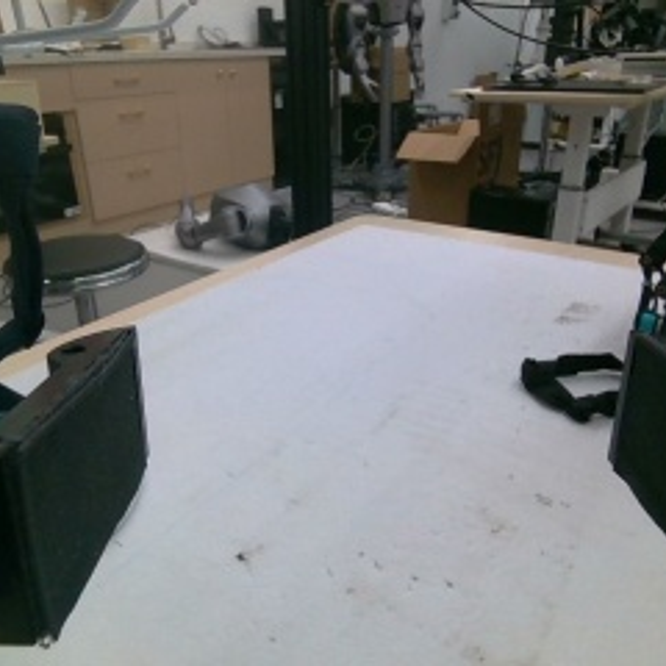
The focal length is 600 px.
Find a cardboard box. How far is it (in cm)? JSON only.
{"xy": [442, 170], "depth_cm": 229.2}
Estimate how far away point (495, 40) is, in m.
5.008
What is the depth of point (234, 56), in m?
3.263
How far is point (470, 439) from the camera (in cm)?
33.7
